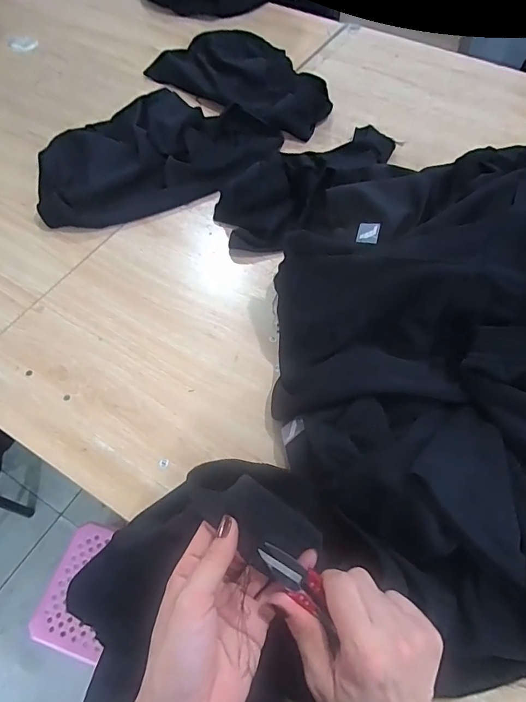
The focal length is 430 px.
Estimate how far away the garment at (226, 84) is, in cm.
87.5
